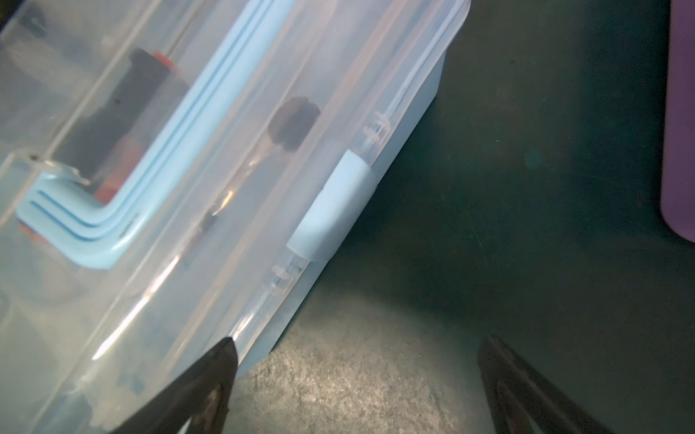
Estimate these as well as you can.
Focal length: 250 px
estimated depth of pixel (506, 170) ... 176 millimeters
pixel (569, 204) depth value ... 165 millimeters
pixel (460, 201) depth (from camera) ... 179 millimeters
